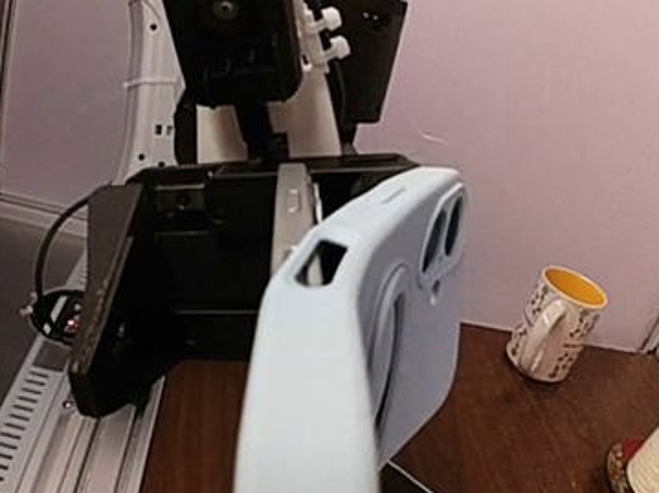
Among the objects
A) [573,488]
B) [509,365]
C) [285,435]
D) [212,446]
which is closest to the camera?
[285,435]

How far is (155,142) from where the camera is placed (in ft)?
1.592

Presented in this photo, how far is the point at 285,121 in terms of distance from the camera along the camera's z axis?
0.790 ft

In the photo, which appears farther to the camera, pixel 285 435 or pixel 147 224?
pixel 147 224

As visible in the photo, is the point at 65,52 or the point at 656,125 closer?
the point at 65,52

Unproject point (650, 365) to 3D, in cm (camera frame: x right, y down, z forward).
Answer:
(47.9, 18.0, 83.6)

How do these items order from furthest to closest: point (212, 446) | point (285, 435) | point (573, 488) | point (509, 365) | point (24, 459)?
point (509, 365)
point (573, 488)
point (212, 446)
point (24, 459)
point (285, 435)

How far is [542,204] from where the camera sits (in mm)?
796

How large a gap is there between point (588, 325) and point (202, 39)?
0.631 meters

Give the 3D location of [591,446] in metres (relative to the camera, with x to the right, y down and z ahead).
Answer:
(0.295, 0.225, 0.634)

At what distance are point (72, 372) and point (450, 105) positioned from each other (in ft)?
2.156

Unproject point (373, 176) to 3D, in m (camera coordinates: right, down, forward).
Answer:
(0.013, -0.021, 0.186)

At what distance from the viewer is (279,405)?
0.214 ft

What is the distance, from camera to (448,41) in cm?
69.2

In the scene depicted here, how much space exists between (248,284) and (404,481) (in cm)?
36.7

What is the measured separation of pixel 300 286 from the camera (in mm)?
84

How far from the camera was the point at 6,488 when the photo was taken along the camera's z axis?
15.35 inches

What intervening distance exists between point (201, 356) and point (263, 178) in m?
0.069

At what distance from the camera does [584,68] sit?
71.6 cm

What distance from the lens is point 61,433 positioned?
454 mm

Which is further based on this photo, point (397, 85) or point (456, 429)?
point (397, 85)

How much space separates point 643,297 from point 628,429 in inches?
11.01

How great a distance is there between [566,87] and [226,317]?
65.3cm
